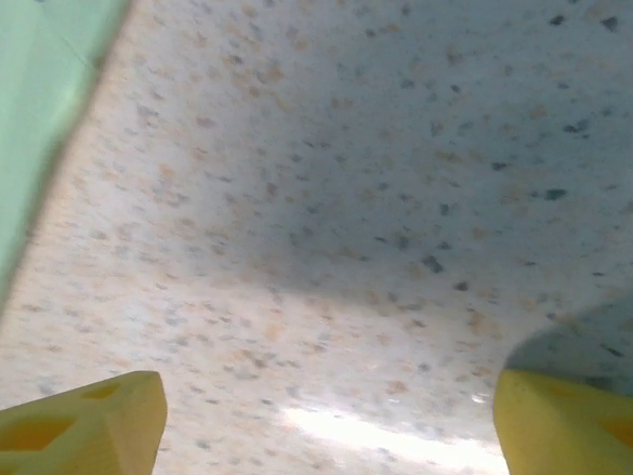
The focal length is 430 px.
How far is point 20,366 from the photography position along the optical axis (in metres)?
0.18

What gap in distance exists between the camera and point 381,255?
0.328 ft

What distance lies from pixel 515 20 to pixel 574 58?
0.043ft

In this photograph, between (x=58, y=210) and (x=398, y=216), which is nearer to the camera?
(x=398, y=216)

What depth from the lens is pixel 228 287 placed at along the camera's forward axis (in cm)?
12.2

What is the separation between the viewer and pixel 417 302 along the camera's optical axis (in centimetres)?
9.8

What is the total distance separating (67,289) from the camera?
157mm

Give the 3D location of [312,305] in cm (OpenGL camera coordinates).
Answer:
(-0.1, -1.8, -11.1)

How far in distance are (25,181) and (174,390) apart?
3.77 inches

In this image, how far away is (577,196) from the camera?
80 millimetres

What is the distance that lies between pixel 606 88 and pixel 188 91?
98 mm

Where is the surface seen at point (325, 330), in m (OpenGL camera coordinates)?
(0.002, -0.024, -0.111)

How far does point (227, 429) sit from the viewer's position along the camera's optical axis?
0.434 ft

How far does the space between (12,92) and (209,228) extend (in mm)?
98

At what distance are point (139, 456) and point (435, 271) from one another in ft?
0.24

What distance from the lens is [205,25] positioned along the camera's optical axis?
11.1 cm

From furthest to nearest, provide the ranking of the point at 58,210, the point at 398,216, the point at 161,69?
the point at 58,210, the point at 161,69, the point at 398,216

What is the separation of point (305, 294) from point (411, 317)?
28 millimetres

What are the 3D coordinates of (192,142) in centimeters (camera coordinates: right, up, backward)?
(-3.5, 2.7, -12.0)

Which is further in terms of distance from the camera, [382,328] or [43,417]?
[382,328]

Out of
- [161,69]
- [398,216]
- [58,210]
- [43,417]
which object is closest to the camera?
[43,417]

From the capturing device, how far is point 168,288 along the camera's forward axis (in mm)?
133

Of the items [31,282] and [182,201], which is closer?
[182,201]
